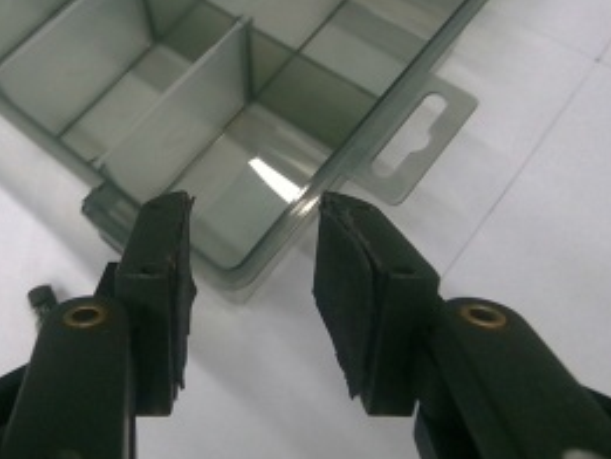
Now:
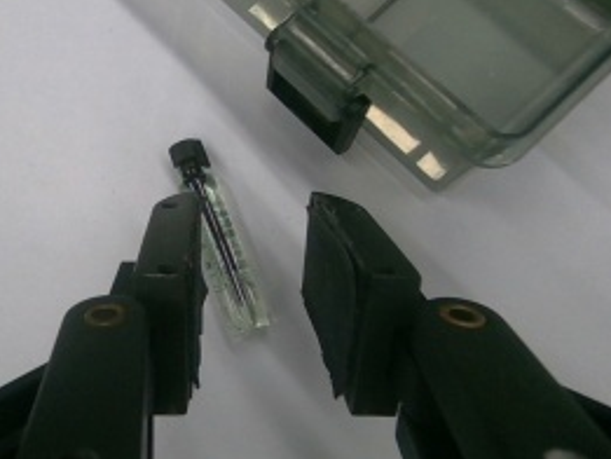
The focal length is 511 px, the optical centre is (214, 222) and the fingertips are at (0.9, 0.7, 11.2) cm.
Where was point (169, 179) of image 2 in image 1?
[30, 317]
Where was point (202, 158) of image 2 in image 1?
[52, 299]
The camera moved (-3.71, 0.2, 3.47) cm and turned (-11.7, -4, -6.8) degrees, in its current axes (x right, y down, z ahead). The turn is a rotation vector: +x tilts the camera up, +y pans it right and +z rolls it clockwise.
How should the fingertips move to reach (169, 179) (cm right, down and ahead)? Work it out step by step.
Match in image 1: (30, 317)
Lens distortion: small
With the camera's turn undone = (30, 317) rotated by (11.7, 4, 6.8) degrees = (68, 191)
Shift in x = 68 - 169 = -101 px
Pixels from centre = 68 - 214 = -146 px
Depth = (focal length * move right - pixels from centre * move ahead) / shift = (511 * (-3.71) - (-146) * 3.47) / (-101) = (-1895.81 - (-506.62)) / (-101) = -1389.19 / (-101) = 13.8 cm
Right of the camera = (x - centre x) * depth / focal length = (169 - 214) * 13.8 / 511 = -1.2 cm
Down from the camera = (y - centre y) * depth / focal length = (179 - 222) * 13.8 / 511 = -1.2 cm
Offset = (right, down, depth) - fingertips = (-1.2, -1.2, 13.8) - (0.9, 0.7, 11.2) = (-2.1, -1.9, 2.6) cm
Is that point where the fingertips would close? no
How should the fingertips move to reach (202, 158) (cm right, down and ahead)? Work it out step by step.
Match in image 1: (52, 299)
Lens distortion: small
With the camera's turn undone = (52, 299) rotated by (11.7, 4, 6.8) degrees = (90, 177)
Shift in x = 90 - 202 = -112 px
Pixels from centre = 90 - 214 = -124 px
Depth = (focal length * move right - pixels from centre * move ahead) / shift = (511 * (-3.71) - (-124) * 3.47) / (-112) = (-1895.81 - (-430.28)) / (-112) = -1465.53 / (-112) = 13.1 cm
Right of the camera = (x - centre x) * depth / focal length = (202 - 214) * 13.1 / 511 = -0.3 cm
Down from the camera = (y - centre y) * depth / focal length = (158 - 222) * 13.1 / 511 = -1.6 cm
Offset = (right, down, depth) - fingertips = (-0.3, -1.6, 13.1) - (0.9, 0.7, 11.2) = (-1.2, -2.3, 1.9) cm
Is that point where the fingertips would close? no
